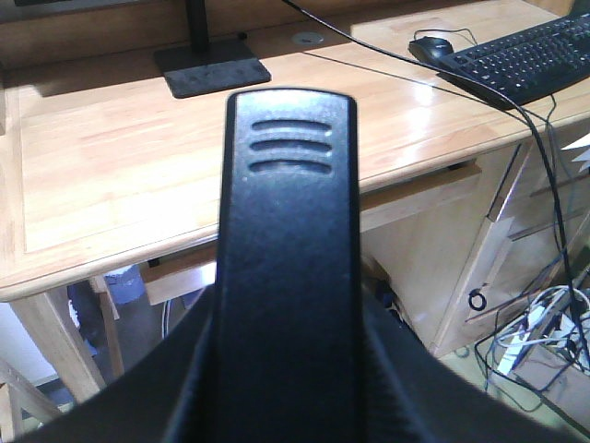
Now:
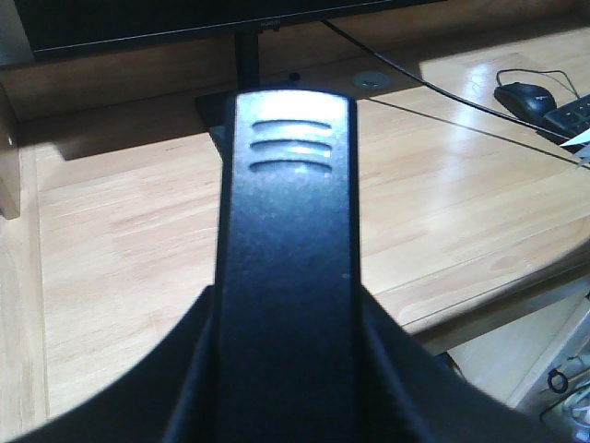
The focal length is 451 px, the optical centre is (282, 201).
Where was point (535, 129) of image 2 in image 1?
[434, 70]
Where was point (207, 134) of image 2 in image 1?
[162, 78]
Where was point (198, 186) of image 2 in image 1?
[151, 114]
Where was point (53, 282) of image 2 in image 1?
[31, 175]
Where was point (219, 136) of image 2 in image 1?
[173, 79]
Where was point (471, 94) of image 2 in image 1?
[390, 47]
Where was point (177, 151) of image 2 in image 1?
[136, 90]
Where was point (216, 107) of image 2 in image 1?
[171, 58]
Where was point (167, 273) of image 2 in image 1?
[121, 169]
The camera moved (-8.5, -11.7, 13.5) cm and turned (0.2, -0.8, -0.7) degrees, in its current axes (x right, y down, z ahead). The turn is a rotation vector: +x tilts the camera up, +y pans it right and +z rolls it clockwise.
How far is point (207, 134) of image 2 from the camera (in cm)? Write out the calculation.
Same point in image 1: (162, 78)
Lens distortion: small
With the camera's turn undone = (162, 78) rotated by (-0.2, 0.8, 0.7) degrees = (170, 79)
Disparity in y = 79 - 134 = -55 px
Pixels from centre = 79 - 201 = -122 px
Depth = (focal length × move down - pixels from centre × move ahead) / disparity = (451 × (-11.7) - (-122) × 13.5) / (-55) = (-5276.7 - (-1647)) / (-55) = -3629.7 / (-55) = 66.0 cm
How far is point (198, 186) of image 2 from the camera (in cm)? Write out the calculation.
Same point in image 1: (151, 114)
Lens distortion: small
With the camera's turn undone = (151, 114) rotated by (-0.2, 0.8, 0.7) degrees = (159, 114)
Disparity in y = 114 - 186 = -72 px
Pixels from centre = 114 - 201 = -87 px
Depth = (focal length × move down - pixels from centre × move ahead) / disparity = (451 × (-11.7) - (-87) × 13.5) / (-72) = (-5276.7 - (-1174.5)) / (-72) = -4102.2 / (-72) = 57.0 cm
